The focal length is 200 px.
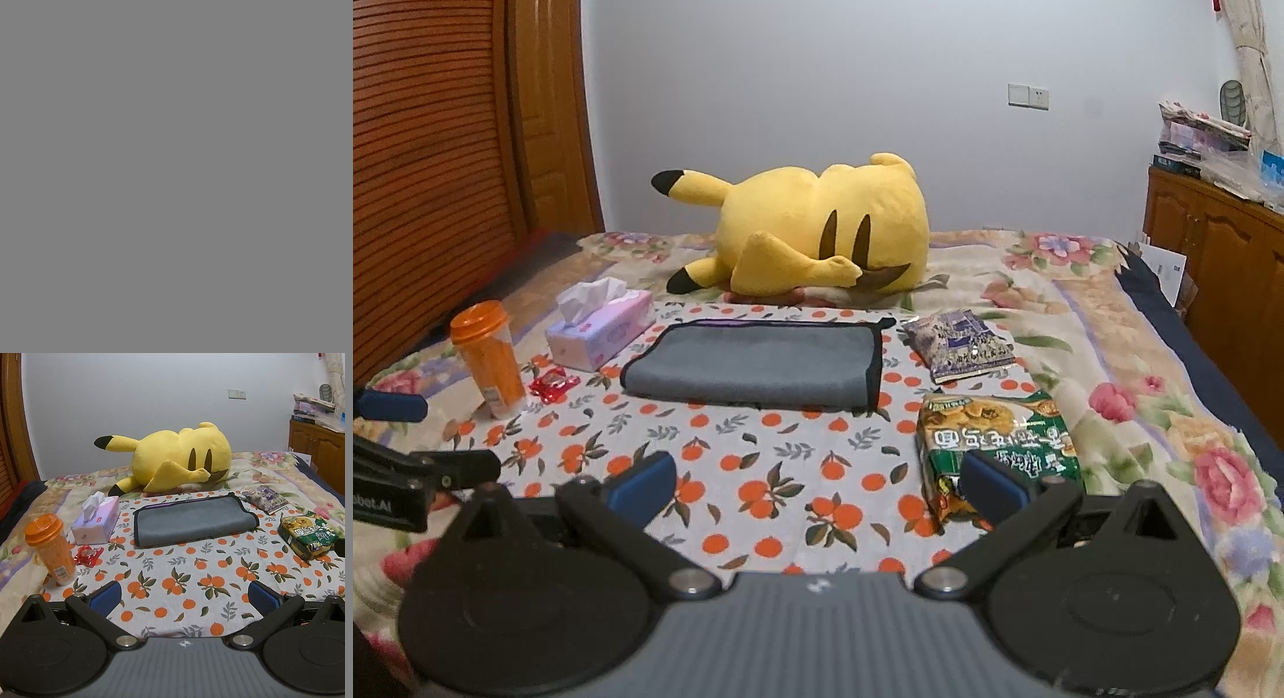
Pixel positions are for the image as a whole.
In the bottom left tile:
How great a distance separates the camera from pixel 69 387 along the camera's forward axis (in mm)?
1260

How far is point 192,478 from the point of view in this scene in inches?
26.16

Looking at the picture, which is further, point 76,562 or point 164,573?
point 76,562

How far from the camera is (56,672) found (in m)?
0.037

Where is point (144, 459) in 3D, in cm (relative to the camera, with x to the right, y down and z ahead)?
(-10.1, -23.5, 67.2)

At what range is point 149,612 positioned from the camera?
30.0 cm

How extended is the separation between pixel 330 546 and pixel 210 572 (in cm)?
30.0

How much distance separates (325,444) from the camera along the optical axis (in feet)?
3.781

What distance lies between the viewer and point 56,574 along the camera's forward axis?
0.337 metres

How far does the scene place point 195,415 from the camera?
5.078 ft

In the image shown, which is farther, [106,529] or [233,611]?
[106,529]

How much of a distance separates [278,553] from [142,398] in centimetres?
163.6

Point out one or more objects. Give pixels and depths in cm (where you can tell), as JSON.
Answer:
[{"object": "tissue box", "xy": [97, 521], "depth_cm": 44.6}, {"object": "yellow plush toy", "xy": [179, 459]}, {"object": "purple packet", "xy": [266, 498], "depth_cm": 54.2}, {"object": "red wrapper", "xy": [87, 554], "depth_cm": 41.5}, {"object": "green snack bag", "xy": [307, 534], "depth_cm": 36.6}, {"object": "orange-print cloth", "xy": [184, 578], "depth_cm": 35.6}]

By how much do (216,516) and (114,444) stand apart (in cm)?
45.6

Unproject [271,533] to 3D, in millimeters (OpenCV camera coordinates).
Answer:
(243, 18, 444)

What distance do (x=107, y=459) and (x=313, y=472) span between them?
5.387 ft

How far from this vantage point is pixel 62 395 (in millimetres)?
1287

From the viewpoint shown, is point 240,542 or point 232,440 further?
point 232,440
